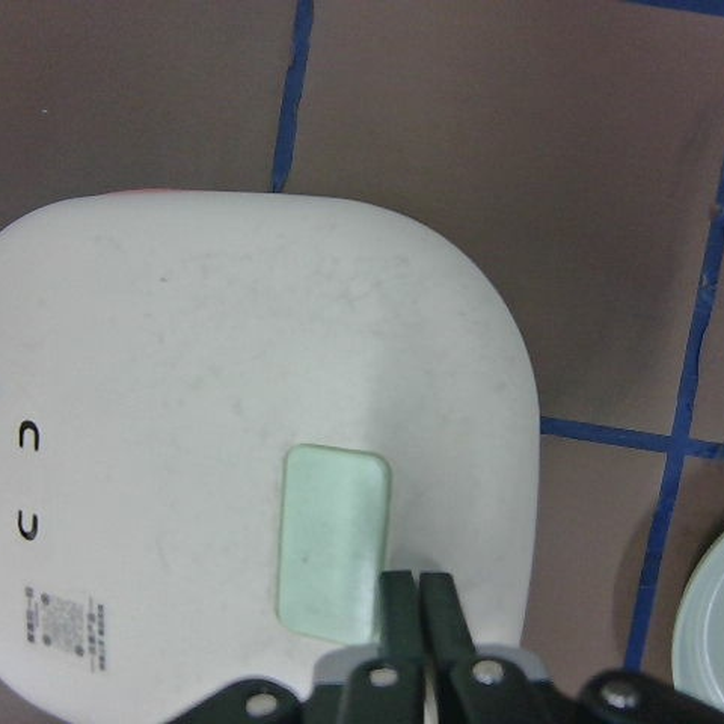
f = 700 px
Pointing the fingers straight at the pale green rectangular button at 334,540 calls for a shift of two centimetres left and one centimetre up.
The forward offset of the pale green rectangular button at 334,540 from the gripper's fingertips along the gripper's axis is four centimetres.
